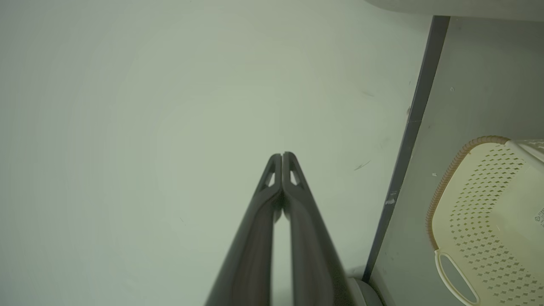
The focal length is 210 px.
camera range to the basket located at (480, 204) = 42.9 centimeters
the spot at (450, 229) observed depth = 43.3 centimeters
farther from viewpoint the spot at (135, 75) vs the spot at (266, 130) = The spot at (266, 130)
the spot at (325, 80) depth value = 53.6 centimeters
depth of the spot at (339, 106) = 58.6 centimeters
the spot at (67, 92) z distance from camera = 44.5 centimeters
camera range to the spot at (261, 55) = 47.8 centimeters
